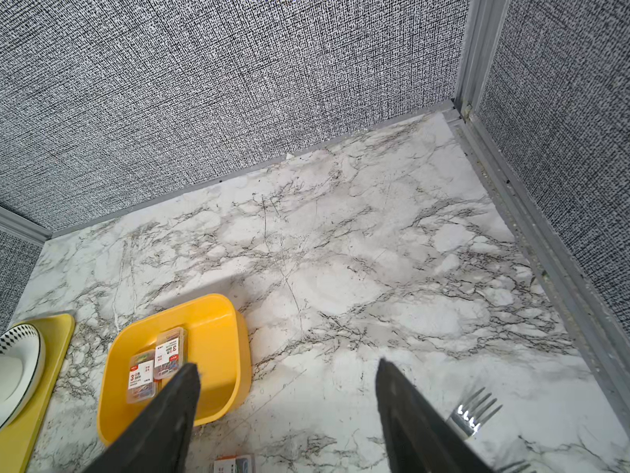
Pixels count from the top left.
Q: How far up or down in the gripper frame must the TCP shift to be aligned with the fork at pixel [466, 419]?
Options: down 24.0 cm | up 24.0 cm
A: down 24.0 cm
Q: What's the remaining forward stroke to the fork at pixel [466, 419]?
Options: 6.9 cm | 12.6 cm
A: 12.6 cm
Q: For alignment with the fork at pixel [466, 419], what lateral step should the arm take?
Options: right 21.1 cm | left 21.1 cm
A: right 21.1 cm
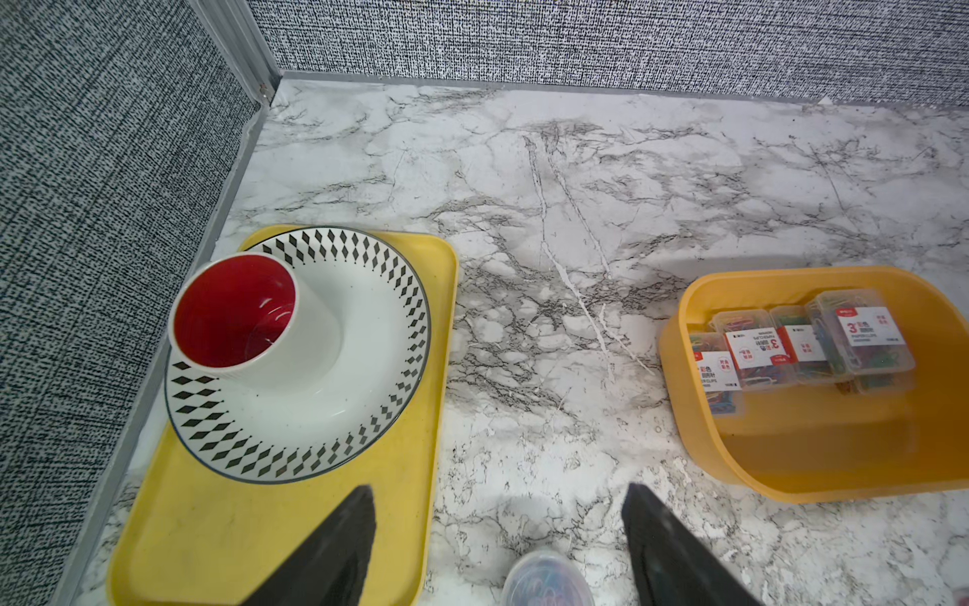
Q: How far up or down in the gripper frame must the TCP shift to be aligned with the yellow tray at pixel [210, 533]?
Options: down 16.3 cm | up 16.3 cm
A: down 16.3 cm
Q: What's the remaining forward stroke to the yellow tray at pixel [210, 533]?
Options: 9.1 cm | 15.4 cm
A: 9.1 cm
Q: For alignment with the red-lined cup, what lateral step should the arm take?
Options: right 19.6 cm | left 19.6 cm
A: left 19.6 cm
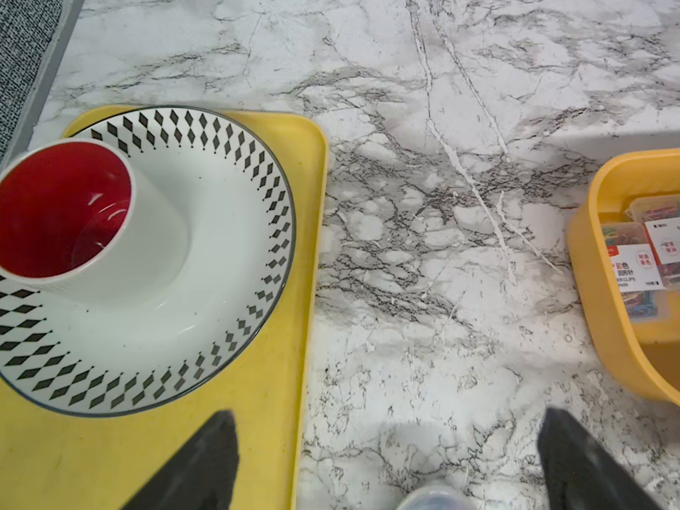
Q: How far up or down in the gripper frame must the TCP shift to be aligned with the yellow tray at pixel [33, 475]?
Options: up 16.5 cm | down 16.5 cm
A: down 16.5 cm
Q: What's the remaining forward stroke to the red-lined cup?
Options: 17.3 cm | 11.0 cm
A: 17.3 cm
Q: For alignment with the red-lined cup, what lateral step should the arm take?
Options: right 20.3 cm | left 20.3 cm
A: left 20.3 cm
